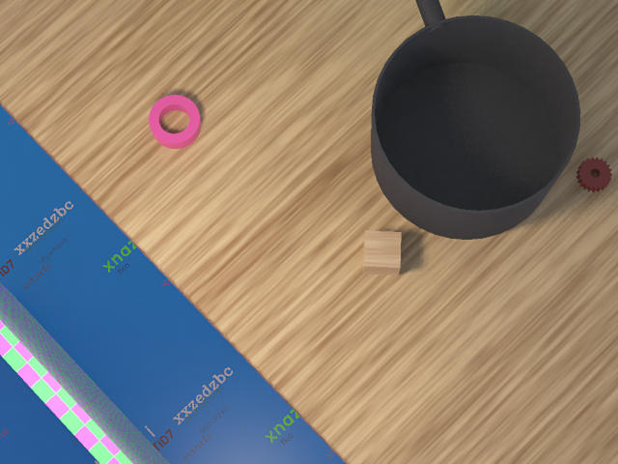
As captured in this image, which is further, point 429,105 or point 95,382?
point 95,382

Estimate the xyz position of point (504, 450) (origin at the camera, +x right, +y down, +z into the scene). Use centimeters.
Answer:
(19.2, 21.5, 135.4)

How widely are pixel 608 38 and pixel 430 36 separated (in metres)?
0.220

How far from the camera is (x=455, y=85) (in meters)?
1.443

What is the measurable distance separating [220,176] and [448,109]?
0.247 meters

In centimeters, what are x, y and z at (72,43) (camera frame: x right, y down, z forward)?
(-25.1, -20.0, 146.4)

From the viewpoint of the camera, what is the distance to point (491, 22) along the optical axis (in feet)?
4.423

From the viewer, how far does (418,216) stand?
4.490 ft

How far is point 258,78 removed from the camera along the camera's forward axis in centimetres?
145.2

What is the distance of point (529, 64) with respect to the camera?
1393 millimetres

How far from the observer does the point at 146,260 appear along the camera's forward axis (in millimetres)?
2303

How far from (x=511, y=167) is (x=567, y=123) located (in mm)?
85

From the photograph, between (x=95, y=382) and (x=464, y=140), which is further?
(x=95, y=382)

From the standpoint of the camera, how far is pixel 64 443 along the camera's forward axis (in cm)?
223.0

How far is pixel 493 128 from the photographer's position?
4.696 ft

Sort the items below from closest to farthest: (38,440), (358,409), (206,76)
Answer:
1. (358,409)
2. (206,76)
3. (38,440)

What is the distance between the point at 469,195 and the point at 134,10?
40.8 centimetres

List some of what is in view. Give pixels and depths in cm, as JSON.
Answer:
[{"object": "pot", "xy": [471, 124], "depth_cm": 143.3}]
